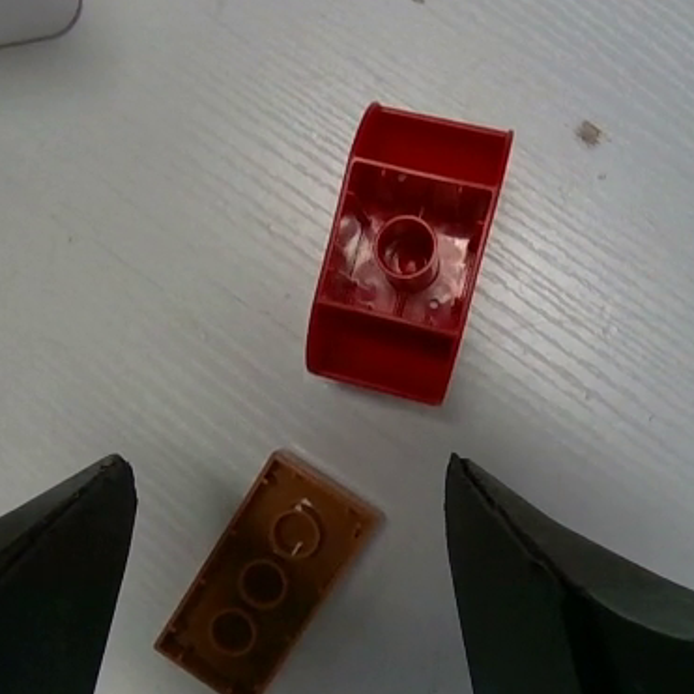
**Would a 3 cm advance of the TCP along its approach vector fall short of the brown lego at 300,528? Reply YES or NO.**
NO

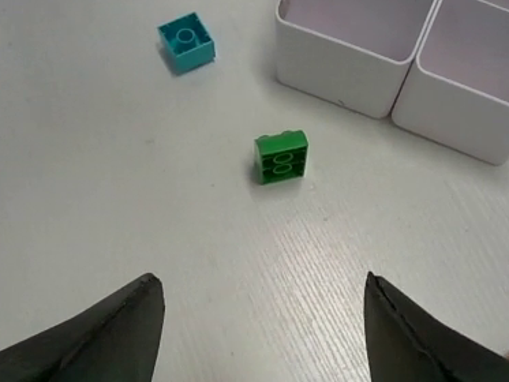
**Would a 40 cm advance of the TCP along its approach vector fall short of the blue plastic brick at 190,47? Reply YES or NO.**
NO

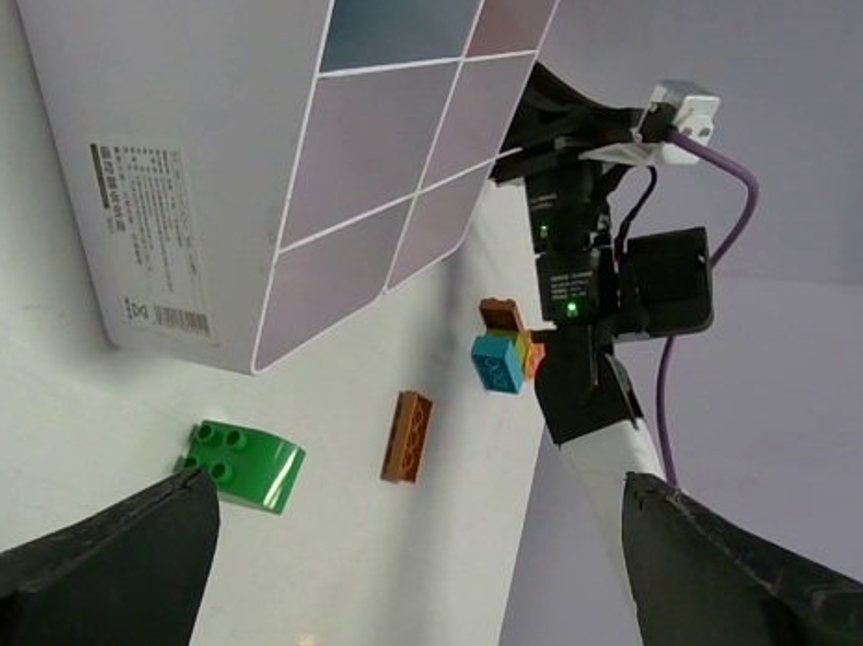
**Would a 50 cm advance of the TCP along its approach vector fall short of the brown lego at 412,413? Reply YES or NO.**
NO

